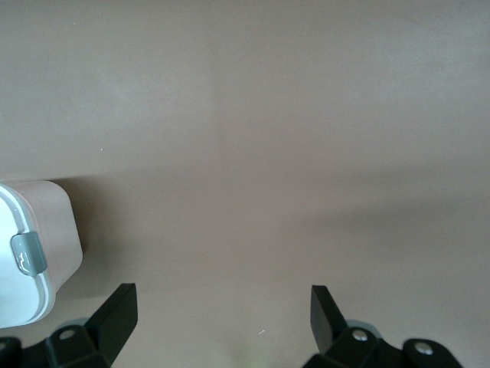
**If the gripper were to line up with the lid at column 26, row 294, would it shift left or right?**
Left.

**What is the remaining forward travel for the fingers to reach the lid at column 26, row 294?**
~27.1 cm.

